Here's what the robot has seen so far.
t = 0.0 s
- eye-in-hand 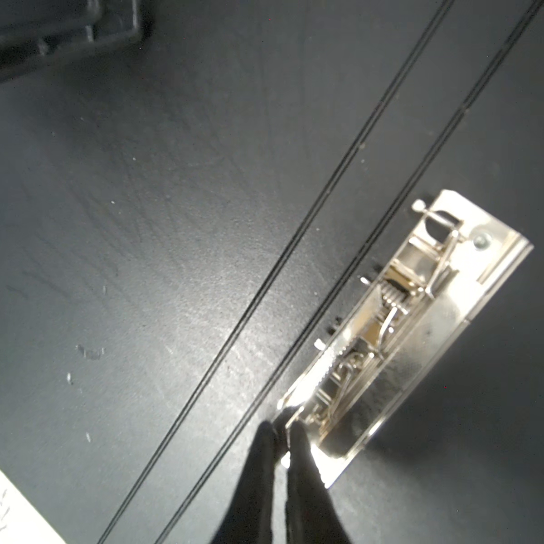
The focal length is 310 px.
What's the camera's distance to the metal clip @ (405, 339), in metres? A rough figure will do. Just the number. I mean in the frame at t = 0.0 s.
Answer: 0.10
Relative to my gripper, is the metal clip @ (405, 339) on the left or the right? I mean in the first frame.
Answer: right
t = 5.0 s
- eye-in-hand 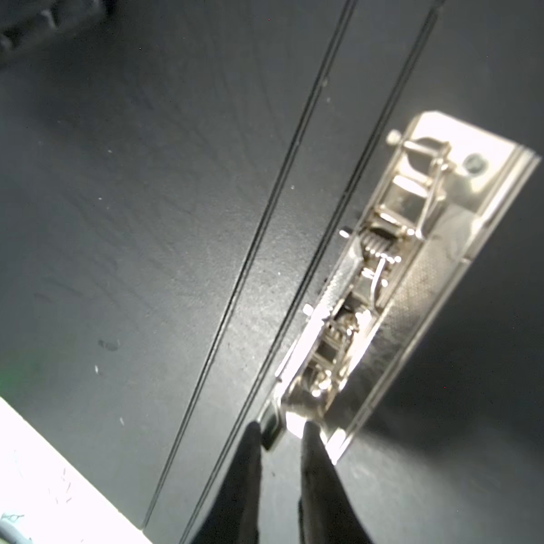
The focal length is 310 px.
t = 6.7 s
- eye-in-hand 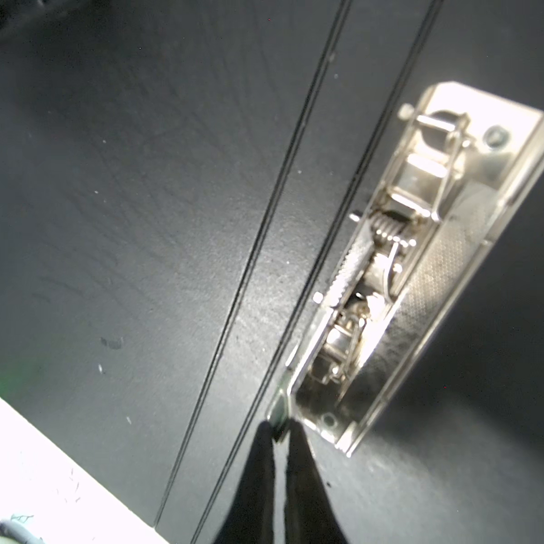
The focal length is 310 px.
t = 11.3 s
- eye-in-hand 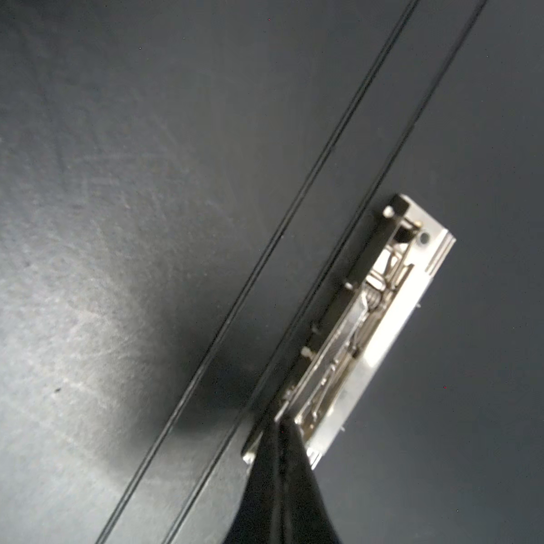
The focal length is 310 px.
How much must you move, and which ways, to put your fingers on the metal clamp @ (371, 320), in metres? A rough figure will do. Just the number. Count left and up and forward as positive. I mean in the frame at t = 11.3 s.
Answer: [-0.03, 0.03, 0.02]
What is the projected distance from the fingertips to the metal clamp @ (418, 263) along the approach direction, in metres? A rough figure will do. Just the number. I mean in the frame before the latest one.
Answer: 0.01
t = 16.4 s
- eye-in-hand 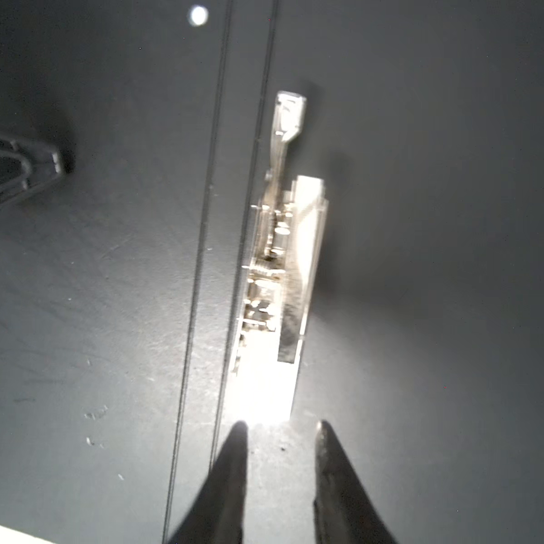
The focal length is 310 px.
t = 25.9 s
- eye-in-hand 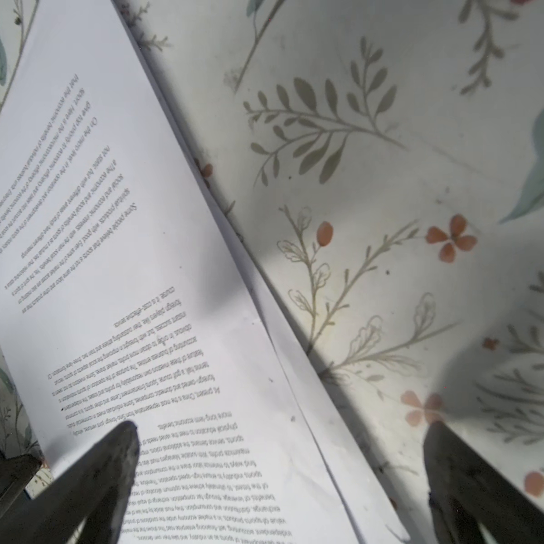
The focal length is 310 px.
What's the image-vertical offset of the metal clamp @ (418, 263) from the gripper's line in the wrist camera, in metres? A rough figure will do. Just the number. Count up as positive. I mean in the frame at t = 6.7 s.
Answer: 0.05
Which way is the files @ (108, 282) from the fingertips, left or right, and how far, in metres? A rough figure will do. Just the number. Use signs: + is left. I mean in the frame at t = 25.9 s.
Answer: 0.09
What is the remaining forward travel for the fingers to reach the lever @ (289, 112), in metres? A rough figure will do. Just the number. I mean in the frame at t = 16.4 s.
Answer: 0.08
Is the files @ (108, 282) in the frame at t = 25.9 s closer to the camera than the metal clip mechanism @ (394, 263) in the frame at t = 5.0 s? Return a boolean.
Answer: false
